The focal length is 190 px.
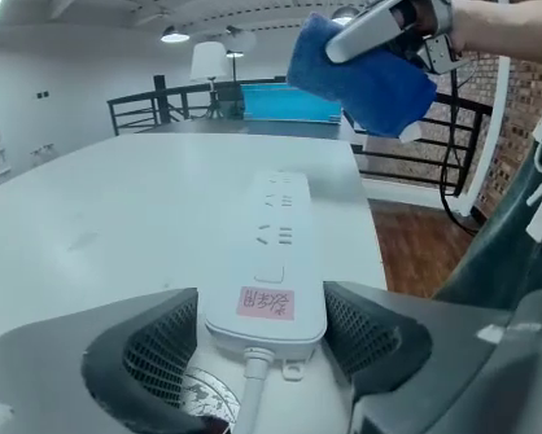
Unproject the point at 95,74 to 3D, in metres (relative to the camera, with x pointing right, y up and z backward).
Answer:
(-3.106, 2.435, -2.084)

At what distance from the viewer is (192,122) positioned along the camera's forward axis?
746 mm

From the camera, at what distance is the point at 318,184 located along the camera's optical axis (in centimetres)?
24.7

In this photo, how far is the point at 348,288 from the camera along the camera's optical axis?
86 mm

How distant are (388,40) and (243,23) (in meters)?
5.211

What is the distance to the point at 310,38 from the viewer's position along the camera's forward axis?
14.0 centimetres

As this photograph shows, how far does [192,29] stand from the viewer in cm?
302.4

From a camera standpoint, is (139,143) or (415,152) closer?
(139,143)

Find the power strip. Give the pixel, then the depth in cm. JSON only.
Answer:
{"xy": [275, 228], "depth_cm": 11.7}

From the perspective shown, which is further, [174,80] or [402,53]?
[174,80]

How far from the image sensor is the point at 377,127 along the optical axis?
187 millimetres

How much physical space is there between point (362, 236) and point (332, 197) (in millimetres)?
68

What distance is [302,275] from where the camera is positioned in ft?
0.325

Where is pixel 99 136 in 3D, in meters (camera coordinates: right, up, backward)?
(-3.164, 1.389, -2.615)

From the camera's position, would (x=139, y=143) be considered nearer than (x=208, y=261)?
No

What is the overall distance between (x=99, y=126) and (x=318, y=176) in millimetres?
4214

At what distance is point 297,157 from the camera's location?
1.109 ft
